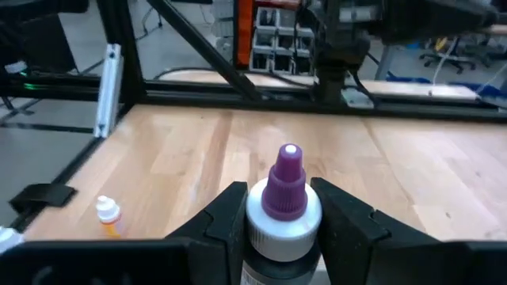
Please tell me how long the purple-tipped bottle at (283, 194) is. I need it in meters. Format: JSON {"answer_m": 0.024}
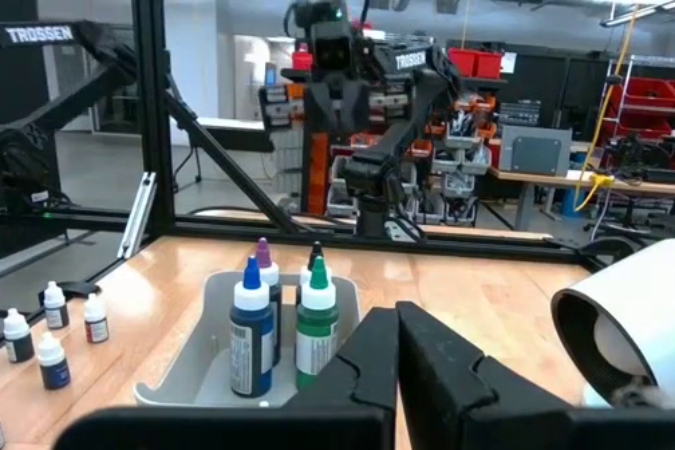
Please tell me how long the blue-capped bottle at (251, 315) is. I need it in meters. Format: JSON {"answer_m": 0.119}
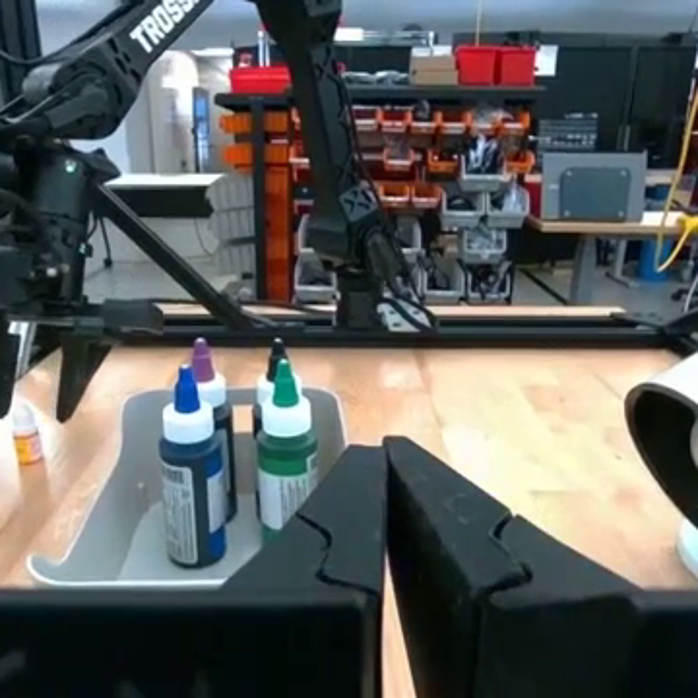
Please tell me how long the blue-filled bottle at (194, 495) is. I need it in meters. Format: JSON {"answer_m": 0.117}
